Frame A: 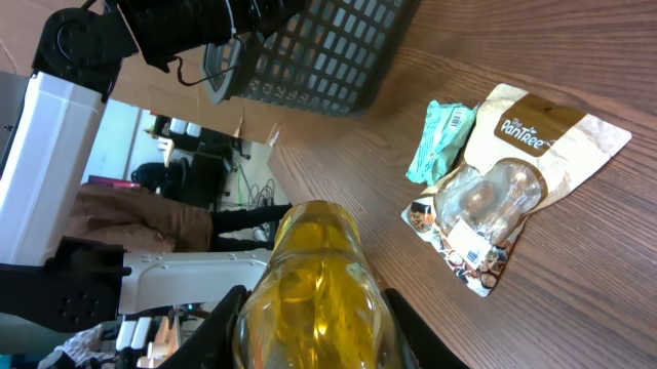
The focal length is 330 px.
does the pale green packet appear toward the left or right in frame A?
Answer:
right
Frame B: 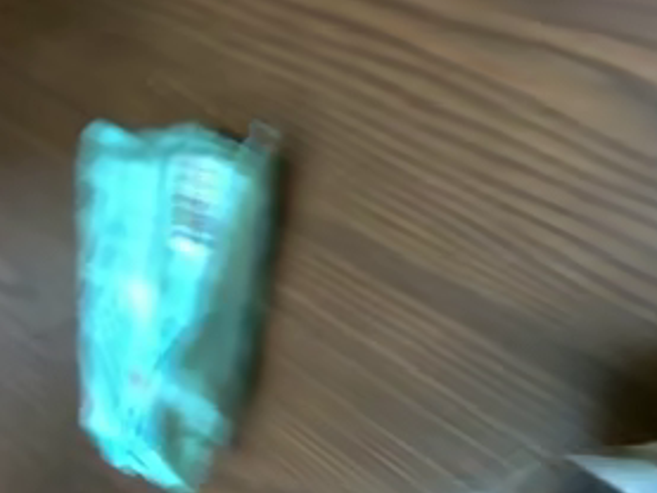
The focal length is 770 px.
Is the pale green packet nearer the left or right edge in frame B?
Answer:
left
